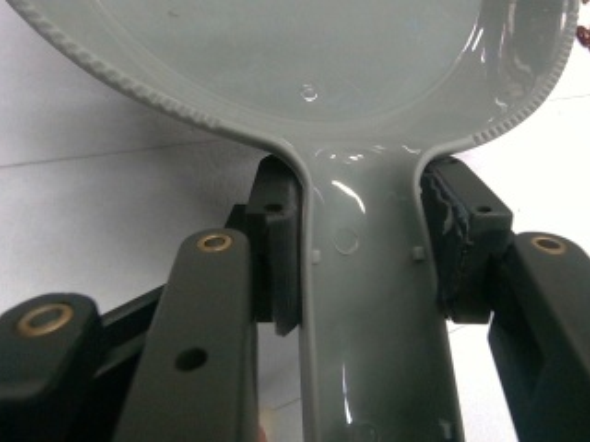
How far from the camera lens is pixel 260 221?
8.1 centimetres

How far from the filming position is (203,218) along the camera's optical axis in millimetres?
134

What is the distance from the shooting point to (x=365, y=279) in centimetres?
8.8

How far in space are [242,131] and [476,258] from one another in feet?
0.191

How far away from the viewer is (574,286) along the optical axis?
2.49 inches

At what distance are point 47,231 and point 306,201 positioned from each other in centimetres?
7.8

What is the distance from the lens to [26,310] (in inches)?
2.49

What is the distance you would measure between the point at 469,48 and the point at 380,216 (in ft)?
0.268

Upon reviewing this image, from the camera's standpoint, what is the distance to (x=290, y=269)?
8.4 cm

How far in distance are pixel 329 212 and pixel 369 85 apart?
2.08 inches

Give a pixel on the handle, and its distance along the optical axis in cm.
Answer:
(369, 304), 8.5 cm

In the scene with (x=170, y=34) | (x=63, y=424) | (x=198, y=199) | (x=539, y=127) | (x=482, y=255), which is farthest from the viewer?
(x=539, y=127)

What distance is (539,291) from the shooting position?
6.3cm

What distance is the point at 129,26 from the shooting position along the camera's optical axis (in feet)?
0.351

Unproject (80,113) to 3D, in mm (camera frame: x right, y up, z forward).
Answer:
(-69, 35, 135)

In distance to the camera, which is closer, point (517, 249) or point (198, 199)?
point (517, 249)

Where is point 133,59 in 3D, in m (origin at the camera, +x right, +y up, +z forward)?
(-0.039, 0.039, 0.100)

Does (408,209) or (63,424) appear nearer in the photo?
(63,424)
